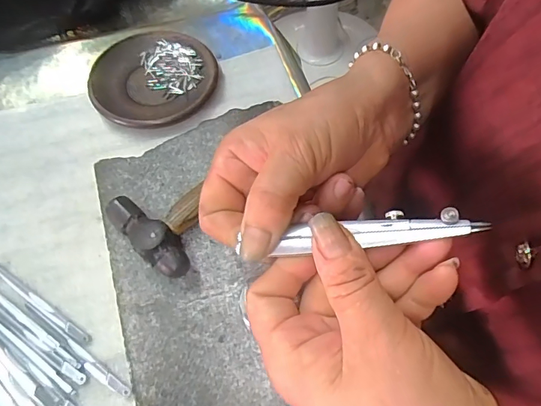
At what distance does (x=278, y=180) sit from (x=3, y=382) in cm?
23.5

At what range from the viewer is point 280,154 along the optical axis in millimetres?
198

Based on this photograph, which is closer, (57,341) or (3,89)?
(57,341)

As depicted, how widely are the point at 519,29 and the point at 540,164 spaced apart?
6.5 cm

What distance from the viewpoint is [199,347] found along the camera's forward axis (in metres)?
0.242

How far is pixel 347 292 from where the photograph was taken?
16.9cm

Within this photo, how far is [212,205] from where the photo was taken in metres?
0.217

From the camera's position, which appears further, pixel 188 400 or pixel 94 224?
pixel 94 224

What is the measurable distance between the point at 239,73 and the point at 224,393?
0.287m

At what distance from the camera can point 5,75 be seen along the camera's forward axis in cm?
41.1

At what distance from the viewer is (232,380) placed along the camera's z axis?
23.4 centimetres

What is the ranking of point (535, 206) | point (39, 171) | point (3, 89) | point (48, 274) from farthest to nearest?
point (3, 89), point (39, 171), point (48, 274), point (535, 206)

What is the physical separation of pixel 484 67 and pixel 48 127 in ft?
1.161

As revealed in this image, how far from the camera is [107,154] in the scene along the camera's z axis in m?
0.369

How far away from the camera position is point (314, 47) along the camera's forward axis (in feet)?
3.747

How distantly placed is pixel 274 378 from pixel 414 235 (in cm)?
8.3

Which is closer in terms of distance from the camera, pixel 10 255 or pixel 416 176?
pixel 416 176

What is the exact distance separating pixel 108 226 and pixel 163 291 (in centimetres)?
5.7

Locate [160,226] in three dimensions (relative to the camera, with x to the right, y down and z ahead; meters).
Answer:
(-0.066, 0.014, 0.255)

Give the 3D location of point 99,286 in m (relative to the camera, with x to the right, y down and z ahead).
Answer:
(-0.127, 0.062, 0.317)

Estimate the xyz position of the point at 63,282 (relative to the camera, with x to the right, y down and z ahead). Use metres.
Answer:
(-0.154, 0.059, 0.319)

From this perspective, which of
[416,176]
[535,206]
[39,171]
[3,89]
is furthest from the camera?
[3,89]

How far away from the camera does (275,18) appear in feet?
4.065
